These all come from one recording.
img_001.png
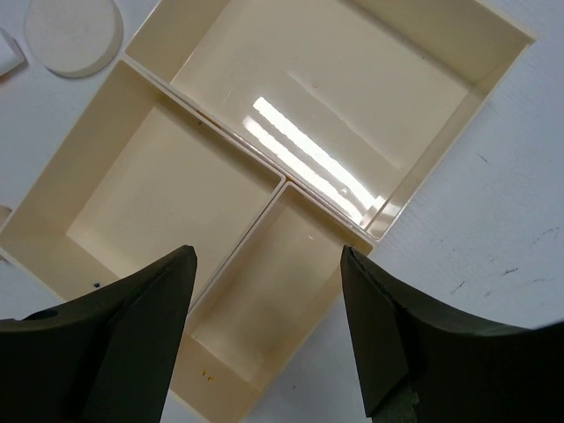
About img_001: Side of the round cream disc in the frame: left.
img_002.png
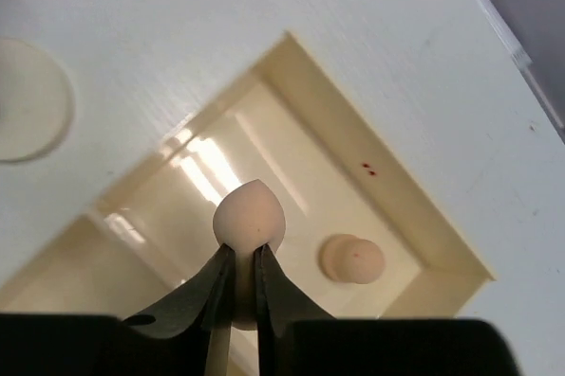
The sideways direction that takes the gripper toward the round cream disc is left.
